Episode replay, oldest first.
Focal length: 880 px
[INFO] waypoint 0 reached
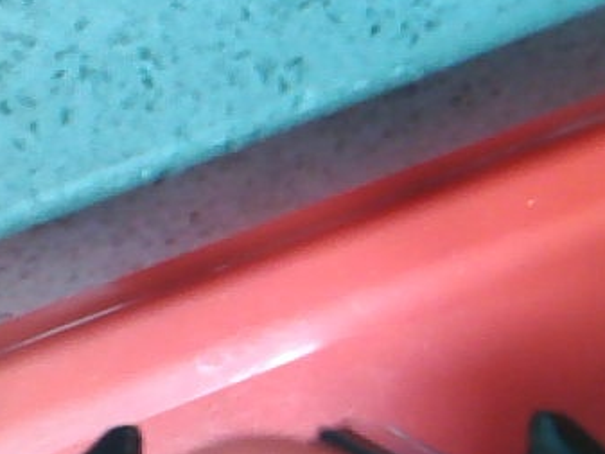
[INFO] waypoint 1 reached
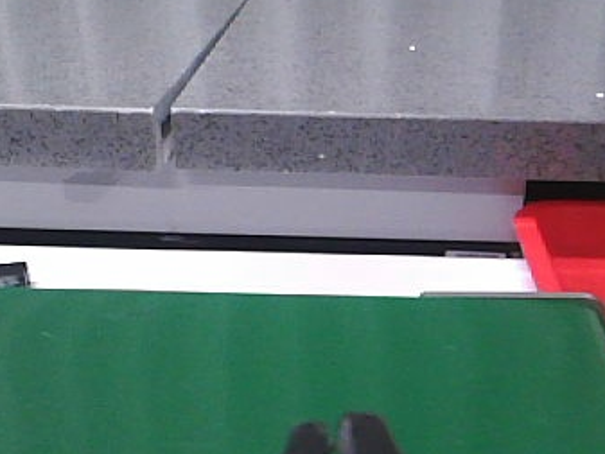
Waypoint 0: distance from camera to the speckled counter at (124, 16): 5 inches
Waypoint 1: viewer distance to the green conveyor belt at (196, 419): 12 inches
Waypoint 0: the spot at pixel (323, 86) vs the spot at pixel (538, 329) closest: The spot at pixel (323, 86)
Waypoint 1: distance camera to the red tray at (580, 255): 21 inches
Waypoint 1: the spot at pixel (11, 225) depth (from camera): 23 inches
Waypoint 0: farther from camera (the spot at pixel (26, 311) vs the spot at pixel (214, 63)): The spot at pixel (26, 311)
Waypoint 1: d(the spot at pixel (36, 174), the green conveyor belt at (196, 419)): 12 inches
